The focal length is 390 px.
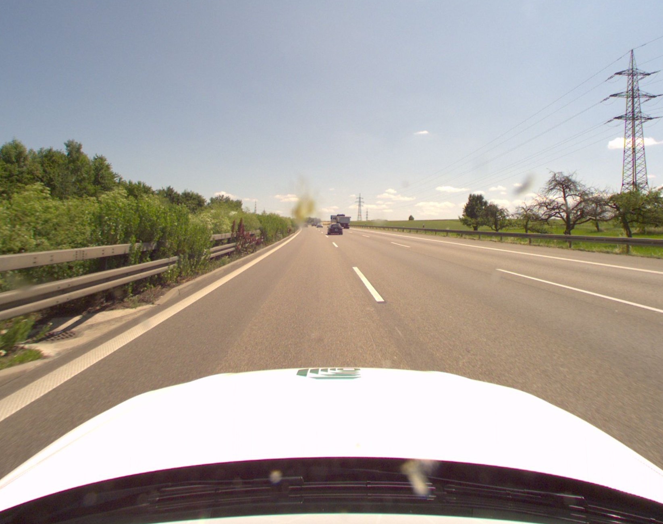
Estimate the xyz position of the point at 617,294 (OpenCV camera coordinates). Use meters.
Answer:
(5.61, 0.60, 7.92)

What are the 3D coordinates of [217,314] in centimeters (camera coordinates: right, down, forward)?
(-194, 85, 670)

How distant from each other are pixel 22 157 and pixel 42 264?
145 ft

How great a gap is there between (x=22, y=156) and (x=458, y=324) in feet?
157

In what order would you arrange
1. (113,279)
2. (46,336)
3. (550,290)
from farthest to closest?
(550,290) → (113,279) → (46,336)

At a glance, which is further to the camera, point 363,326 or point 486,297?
point 486,297

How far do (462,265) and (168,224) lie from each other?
9.32 meters

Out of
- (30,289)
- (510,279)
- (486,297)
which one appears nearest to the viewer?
(30,289)

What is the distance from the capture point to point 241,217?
20728 mm

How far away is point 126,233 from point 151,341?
12.3ft

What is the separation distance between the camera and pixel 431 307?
6.99 metres

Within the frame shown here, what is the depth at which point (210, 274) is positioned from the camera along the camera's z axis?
11.2 metres

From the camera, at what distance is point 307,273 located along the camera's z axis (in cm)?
1203

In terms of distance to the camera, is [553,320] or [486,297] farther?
[486,297]

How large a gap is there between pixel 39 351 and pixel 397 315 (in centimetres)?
480

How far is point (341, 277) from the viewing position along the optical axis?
11.0 meters

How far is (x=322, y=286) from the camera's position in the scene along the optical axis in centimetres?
949

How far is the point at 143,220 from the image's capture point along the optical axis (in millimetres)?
8328

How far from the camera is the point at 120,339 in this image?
5366 mm

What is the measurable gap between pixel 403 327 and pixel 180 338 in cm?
306

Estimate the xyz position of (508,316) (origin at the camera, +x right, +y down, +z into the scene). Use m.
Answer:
(2.74, 0.81, 6.25)

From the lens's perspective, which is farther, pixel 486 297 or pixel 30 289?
pixel 486 297

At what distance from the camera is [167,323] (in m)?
6.24
